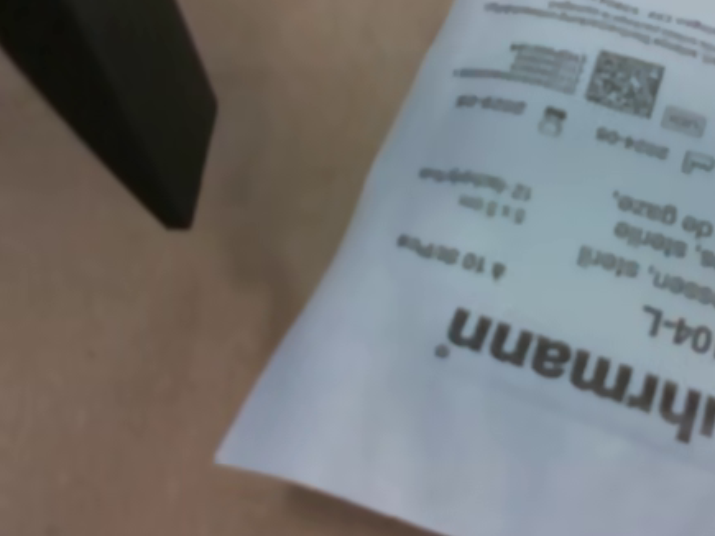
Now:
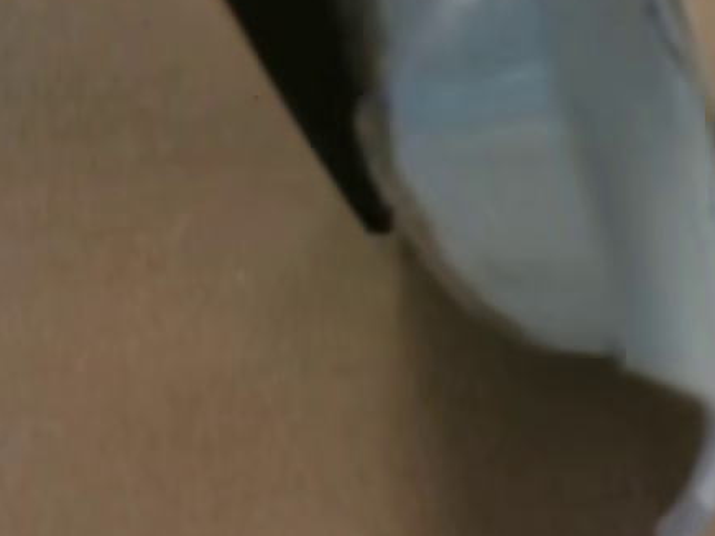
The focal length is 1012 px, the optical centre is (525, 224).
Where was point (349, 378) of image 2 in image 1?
hidden
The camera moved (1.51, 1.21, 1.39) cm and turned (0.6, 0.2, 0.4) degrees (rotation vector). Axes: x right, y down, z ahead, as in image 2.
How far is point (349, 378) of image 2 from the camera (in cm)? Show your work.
In image 1: hidden, so can't triangulate
Depth ≈ 11.7 cm
